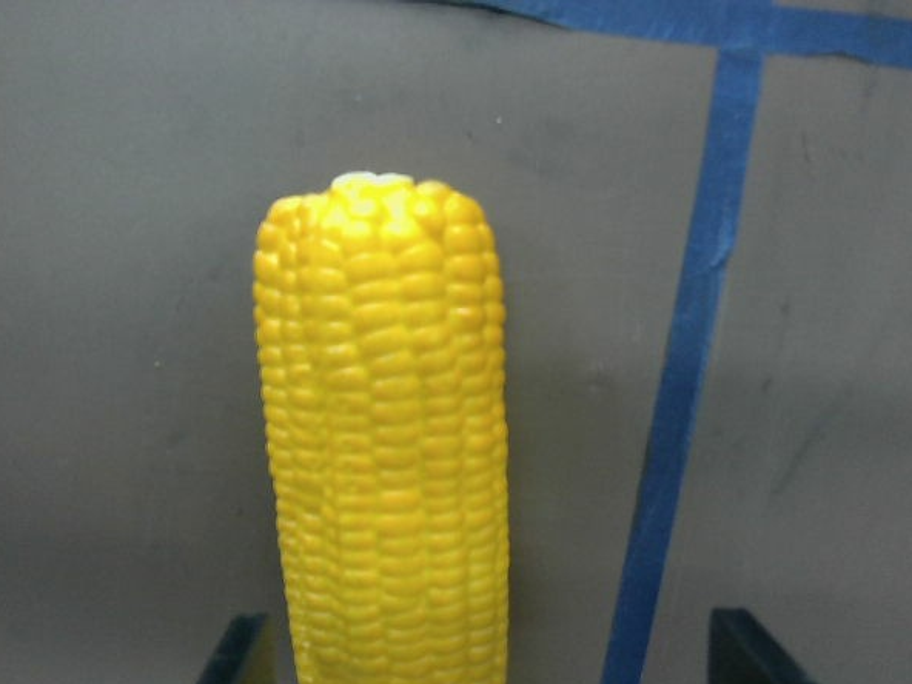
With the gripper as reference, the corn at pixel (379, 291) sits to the left.
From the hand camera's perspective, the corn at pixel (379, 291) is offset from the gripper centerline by 7.5 cm up.
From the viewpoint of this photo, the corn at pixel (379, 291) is 12.5 cm away.
